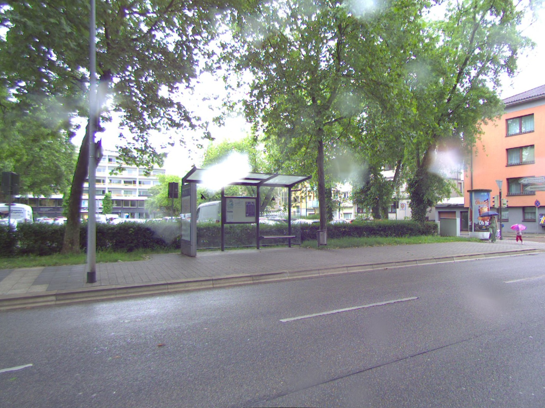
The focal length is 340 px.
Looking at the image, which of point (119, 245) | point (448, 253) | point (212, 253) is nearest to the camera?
point (212, 253)

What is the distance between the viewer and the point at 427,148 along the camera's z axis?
20184mm

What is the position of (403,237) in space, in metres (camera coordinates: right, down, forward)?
(6.46, 1.61, 16.23)

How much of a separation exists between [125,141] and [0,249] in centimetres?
648

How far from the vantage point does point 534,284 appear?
7.00 m

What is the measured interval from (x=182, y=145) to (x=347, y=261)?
8335 mm

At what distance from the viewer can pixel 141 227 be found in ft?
43.2

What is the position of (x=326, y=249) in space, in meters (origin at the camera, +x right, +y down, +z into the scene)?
(2.02, 1.63, 12.50)

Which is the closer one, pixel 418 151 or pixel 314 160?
pixel 314 160

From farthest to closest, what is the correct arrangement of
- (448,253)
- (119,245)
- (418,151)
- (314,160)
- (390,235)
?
(418,151), (390,235), (314,160), (119,245), (448,253)

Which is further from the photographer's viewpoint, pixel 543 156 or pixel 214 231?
pixel 543 156

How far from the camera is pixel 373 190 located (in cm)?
2492

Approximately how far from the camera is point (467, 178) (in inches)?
1367

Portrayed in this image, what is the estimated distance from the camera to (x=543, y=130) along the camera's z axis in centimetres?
2893

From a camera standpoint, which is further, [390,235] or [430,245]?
[390,235]

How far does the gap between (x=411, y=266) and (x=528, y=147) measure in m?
29.1

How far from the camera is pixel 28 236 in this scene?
11.5 meters

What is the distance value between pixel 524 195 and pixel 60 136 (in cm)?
5725

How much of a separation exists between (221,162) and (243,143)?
14.3 ft

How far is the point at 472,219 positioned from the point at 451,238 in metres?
5.69

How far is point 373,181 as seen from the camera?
25971 millimetres

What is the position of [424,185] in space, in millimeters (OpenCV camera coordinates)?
(9722, -1109, 21044)

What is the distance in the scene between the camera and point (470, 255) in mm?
12497
